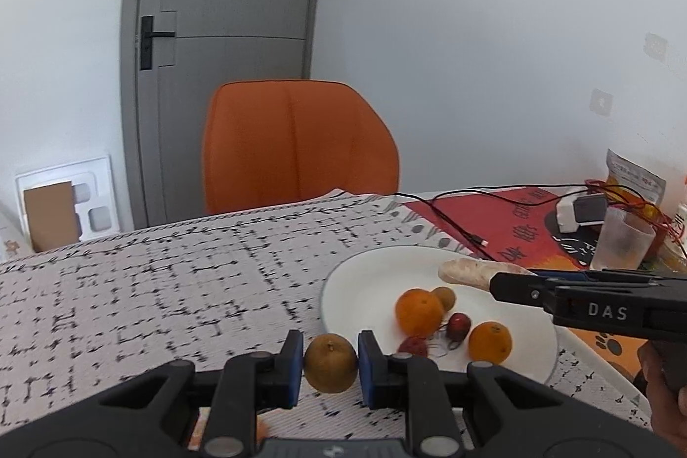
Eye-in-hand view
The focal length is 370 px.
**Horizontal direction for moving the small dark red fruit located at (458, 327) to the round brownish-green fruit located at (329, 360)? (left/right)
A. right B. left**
B. left

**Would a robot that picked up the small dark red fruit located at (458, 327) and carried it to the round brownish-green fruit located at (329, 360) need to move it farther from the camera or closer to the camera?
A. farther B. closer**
B. closer

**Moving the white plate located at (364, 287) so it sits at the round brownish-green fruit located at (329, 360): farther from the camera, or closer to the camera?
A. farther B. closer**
B. closer

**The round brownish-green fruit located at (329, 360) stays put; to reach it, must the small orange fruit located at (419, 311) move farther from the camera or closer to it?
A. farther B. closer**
B. closer

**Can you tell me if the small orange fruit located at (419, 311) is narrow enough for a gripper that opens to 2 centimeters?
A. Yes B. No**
B. No

